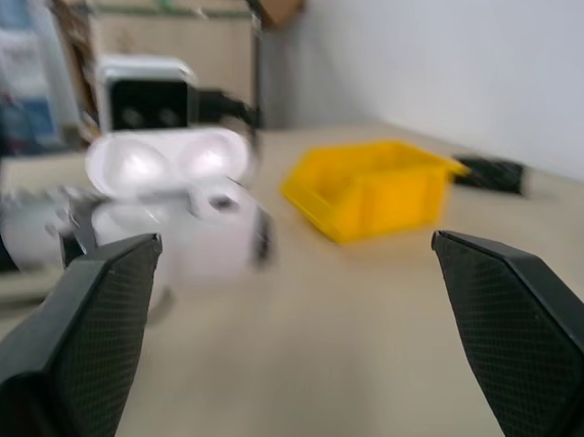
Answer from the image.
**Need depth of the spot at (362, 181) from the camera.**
44.3 cm.

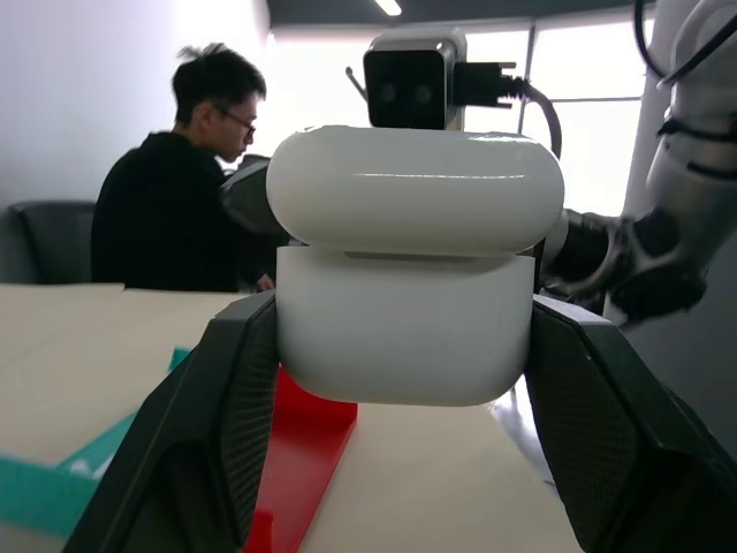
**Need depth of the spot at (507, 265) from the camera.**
8.6 cm.

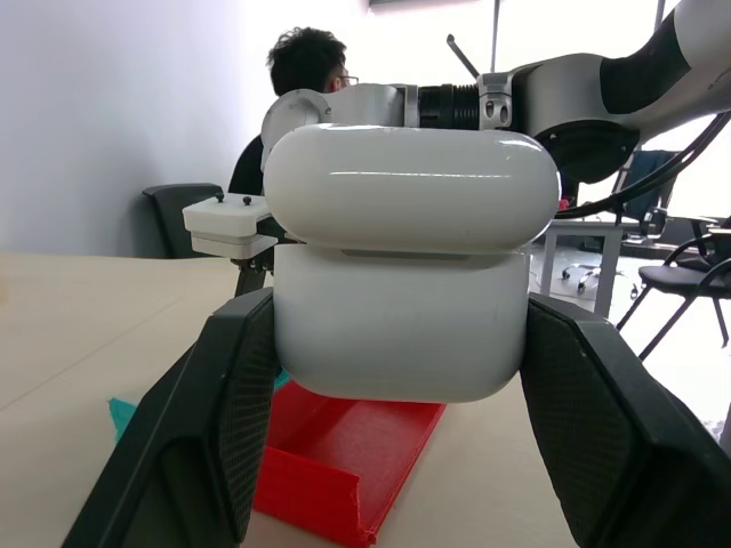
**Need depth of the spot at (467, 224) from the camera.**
7.8 cm.

